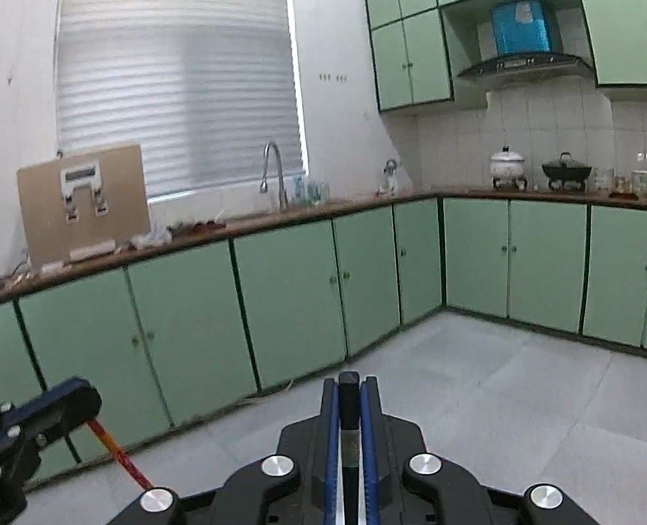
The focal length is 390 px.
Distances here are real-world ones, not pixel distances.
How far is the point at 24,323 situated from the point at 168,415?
675 millimetres

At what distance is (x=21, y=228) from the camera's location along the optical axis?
1.364 metres

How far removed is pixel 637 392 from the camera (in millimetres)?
1215

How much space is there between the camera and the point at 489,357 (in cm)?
179.9

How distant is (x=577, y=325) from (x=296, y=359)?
147.3cm

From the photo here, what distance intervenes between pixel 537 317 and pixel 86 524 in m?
2.329

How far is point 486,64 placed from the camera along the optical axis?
188.2cm

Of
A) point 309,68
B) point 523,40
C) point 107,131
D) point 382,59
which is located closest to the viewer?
point 107,131

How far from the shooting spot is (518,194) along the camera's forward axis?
189.1cm

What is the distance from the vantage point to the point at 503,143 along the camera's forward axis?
2375mm

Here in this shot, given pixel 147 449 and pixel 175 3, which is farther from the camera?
pixel 175 3

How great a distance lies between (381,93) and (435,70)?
1.591ft

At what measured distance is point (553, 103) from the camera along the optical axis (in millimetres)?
2012

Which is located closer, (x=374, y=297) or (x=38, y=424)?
(x=38, y=424)

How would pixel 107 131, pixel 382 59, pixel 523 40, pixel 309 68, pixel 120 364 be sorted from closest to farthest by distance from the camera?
1. pixel 120 364
2. pixel 107 131
3. pixel 523 40
4. pixel 309 68
5. pixel 382 59

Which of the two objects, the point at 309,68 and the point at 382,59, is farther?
the point at 382,59

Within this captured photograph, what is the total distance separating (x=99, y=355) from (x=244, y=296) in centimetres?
62.7

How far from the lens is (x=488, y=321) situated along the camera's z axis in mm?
2206

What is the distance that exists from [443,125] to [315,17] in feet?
4.009

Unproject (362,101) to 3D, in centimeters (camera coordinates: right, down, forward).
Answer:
(25.5, -111.7, 253.9)

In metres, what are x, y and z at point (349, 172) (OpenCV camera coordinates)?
(0.168, -0.593, 2.537)

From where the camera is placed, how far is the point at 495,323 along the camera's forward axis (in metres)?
2.168

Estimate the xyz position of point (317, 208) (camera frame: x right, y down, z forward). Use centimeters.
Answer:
(-3.2, -26.0, 189.4)
